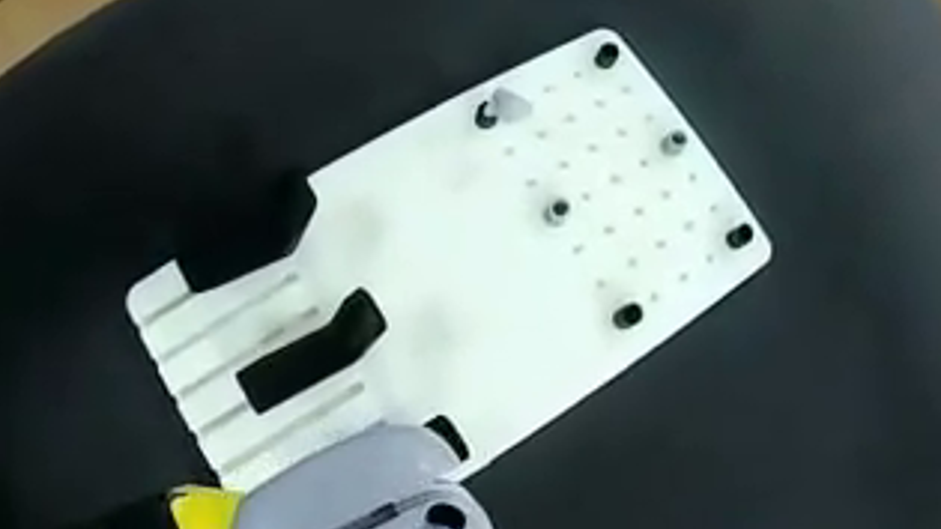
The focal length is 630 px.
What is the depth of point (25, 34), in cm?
108.9
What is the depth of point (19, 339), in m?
0.277
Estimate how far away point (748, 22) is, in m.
0.335
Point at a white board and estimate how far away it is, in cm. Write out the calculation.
Position in the image: (500, 291)
Edge pixels: (364, 148), (537, 431)
Apparent size = √((537 − 364)² + (431 − 148)²) = 332 px
Real size ≈ 15.8 cm
Depth = focal length × real size / apparent size = 630 × 15.8 / 332 = 30.0 cm
